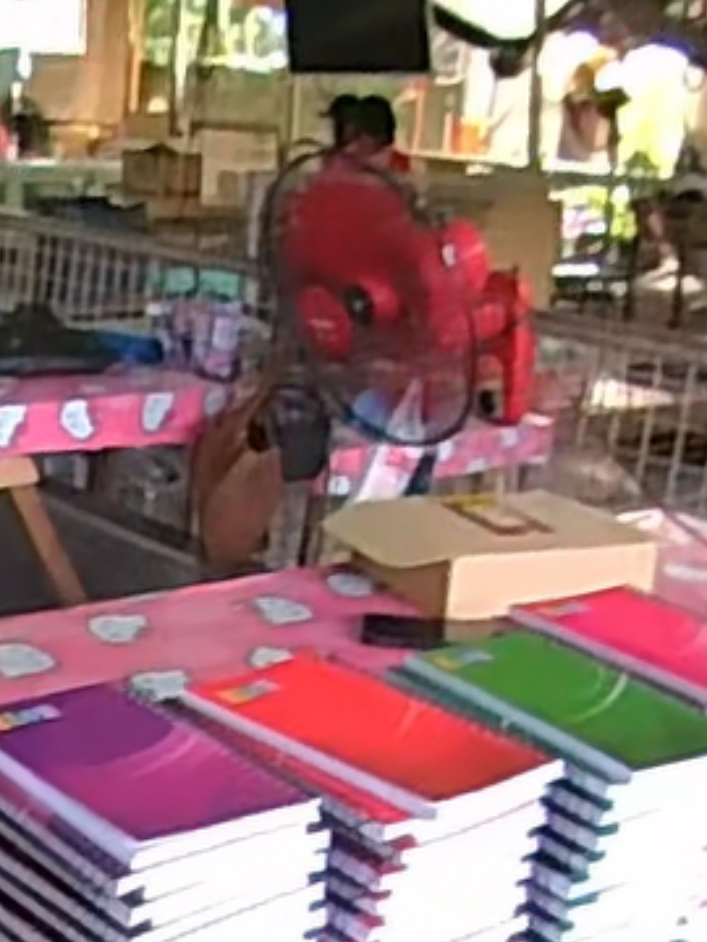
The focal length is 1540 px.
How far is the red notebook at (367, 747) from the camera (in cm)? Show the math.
Edge pixels: (202, 680), (501, 814)
Real size ≈ 13.0 cm
Size in the image = √((501 - 202)² + (814 - 680)²) = 328 px
Depth = focal length × real size / size in the image = 1540 × 13.0 / 328 = 61.0 cm
